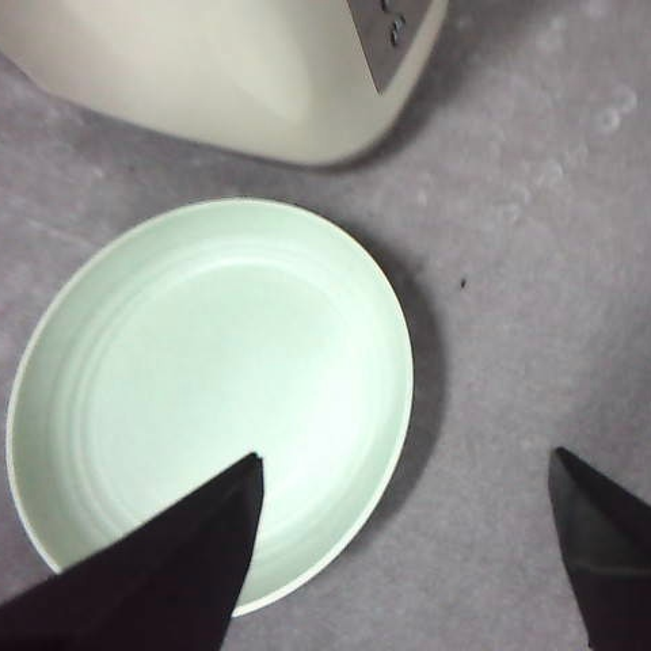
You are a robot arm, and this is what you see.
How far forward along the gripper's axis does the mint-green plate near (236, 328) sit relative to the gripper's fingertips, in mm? 194 mm
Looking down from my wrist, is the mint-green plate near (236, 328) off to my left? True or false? true
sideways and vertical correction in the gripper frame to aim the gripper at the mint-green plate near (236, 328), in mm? left 89 mm and down 47 mm
